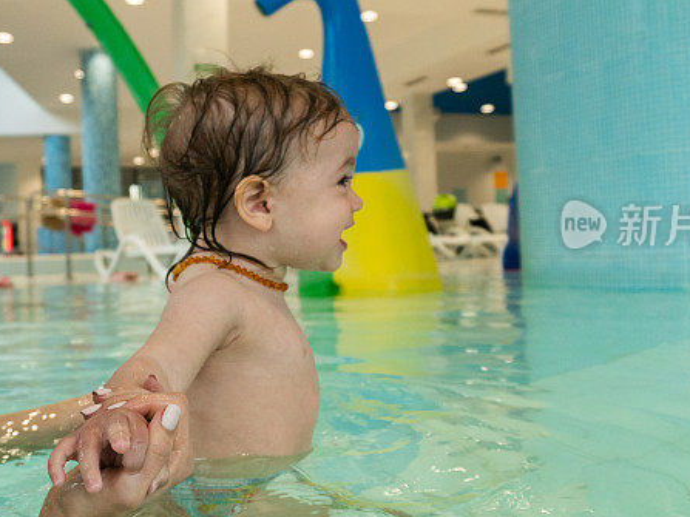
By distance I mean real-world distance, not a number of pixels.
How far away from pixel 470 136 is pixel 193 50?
16891 mm

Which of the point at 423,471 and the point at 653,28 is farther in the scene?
the point at 653,28

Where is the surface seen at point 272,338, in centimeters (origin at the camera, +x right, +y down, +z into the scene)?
(-12, 14, 147)

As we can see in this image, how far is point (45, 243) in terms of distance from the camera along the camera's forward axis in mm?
19518

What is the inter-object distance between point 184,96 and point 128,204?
7588 millimetres

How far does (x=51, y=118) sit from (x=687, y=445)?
22.0 m

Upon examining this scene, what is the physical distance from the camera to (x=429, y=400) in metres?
2.08

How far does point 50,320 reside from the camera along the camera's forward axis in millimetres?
4711

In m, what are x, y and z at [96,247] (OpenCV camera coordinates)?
(-4.83, -0.21, 16.43)

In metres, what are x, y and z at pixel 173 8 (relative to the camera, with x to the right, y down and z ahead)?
(-2.02, -2.95, 9.92)

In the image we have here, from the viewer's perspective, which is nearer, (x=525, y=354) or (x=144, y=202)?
(x=525, y=354)

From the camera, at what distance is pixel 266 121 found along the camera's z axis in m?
1.50

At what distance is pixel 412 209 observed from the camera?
17.5ft

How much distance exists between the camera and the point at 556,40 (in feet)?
18.0

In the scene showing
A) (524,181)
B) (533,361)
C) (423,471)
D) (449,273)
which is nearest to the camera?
(423,471)

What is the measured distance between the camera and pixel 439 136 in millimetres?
25223

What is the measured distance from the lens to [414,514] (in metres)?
1.23

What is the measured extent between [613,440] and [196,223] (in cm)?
86

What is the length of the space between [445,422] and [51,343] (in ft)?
7.40

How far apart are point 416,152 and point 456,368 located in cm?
1923

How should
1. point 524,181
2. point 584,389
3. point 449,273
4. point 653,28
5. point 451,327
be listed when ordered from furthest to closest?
point 449,273 > point 524,181 > point 653,28 > point 451,327 > point 584,389

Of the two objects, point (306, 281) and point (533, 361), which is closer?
point (533, 361)

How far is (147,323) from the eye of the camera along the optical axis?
13.9 ft
